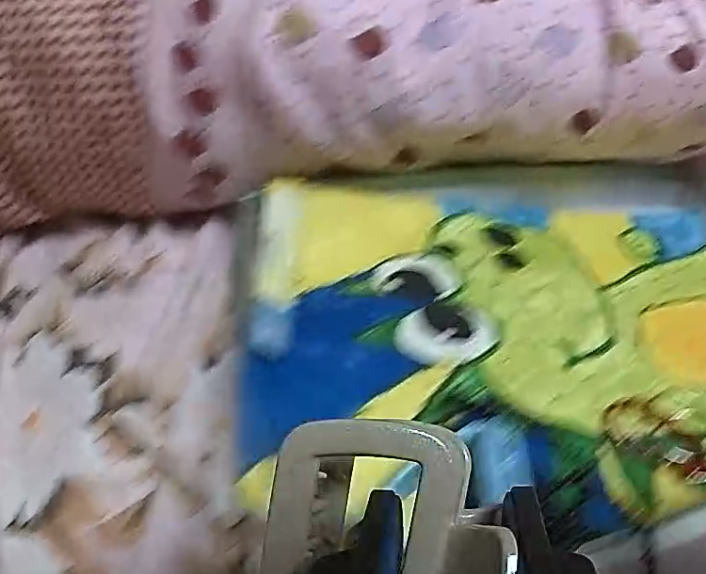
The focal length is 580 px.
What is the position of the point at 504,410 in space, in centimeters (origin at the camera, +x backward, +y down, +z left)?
(-28.1, 6.2, -7.6)

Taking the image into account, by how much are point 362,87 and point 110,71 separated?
0.141 metres

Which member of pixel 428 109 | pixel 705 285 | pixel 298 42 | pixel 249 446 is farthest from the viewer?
pixel 705 285

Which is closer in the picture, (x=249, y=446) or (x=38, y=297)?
(x=249, y=446)

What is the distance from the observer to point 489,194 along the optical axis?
390mm

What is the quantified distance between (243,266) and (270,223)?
3.8cm

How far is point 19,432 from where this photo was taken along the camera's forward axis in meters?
0.263

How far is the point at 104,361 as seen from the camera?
30.6 centimetres

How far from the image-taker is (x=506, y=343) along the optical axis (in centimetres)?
31.3

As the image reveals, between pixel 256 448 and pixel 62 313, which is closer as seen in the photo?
pixel 256 448

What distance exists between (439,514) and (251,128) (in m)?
0.255

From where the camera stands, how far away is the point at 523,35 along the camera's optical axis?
29.6 centimetres

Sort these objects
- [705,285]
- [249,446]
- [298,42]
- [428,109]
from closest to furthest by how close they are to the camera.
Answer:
1. [249,446]
2. [298,42]
3. [428,109]
4. [705,285]

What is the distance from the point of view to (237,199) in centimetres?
35.6

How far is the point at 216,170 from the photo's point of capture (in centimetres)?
33.0

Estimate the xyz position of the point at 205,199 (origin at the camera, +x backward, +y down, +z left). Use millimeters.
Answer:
(-354, -56, 93)

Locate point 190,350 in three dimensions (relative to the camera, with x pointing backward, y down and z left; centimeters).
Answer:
(-30.1, 3.2, 8.8)

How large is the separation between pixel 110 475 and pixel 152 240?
173 millimetres

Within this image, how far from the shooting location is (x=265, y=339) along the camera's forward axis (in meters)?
0.285

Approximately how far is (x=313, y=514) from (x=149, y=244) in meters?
0.298

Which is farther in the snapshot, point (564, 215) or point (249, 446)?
point (564, 215)

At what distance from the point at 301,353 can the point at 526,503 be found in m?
0.216

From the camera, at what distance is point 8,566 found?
208mm
